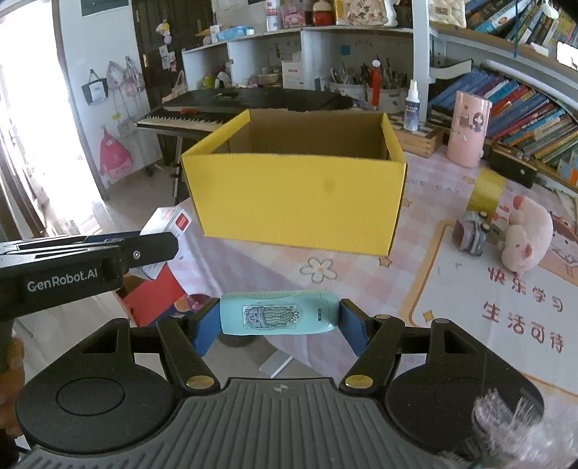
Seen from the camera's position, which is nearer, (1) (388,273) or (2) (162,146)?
(1) (388,273)

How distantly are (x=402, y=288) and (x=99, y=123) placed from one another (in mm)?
2538

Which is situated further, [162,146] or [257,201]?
[162,146]

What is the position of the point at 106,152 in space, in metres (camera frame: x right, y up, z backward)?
(-1.556, 0.782, -1.976)

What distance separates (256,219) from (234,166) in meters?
0.068

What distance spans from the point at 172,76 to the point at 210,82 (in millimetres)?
800

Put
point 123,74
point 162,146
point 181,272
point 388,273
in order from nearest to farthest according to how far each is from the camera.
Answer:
1. point 388,273
2. point 181,272
3. point 123,74
4. point 162,146

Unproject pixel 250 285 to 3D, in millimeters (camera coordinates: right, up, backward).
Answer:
(-37, -60, -354)

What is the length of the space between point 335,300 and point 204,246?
1.016ft

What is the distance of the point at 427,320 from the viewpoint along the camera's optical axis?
0.737ft

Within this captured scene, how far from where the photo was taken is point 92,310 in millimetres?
1161

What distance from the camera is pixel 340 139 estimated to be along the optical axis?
42.0 cm

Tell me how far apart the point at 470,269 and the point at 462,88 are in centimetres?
57.8

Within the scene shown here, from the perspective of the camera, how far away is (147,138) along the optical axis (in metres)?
2.234

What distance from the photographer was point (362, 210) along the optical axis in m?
0.264

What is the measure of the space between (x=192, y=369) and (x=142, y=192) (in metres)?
2.394

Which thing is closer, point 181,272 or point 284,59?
point 181,272

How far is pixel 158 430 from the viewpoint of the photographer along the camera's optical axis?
0.126 feet

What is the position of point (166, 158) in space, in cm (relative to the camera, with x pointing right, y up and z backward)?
(-109.7, 79.2, -239.5)

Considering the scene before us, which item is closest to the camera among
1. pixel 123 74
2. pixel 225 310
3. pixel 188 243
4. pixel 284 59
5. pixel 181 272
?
pixel 225 310

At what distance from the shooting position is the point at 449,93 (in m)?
0.550

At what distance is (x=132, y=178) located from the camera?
7.649 ft

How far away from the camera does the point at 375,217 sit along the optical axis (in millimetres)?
266
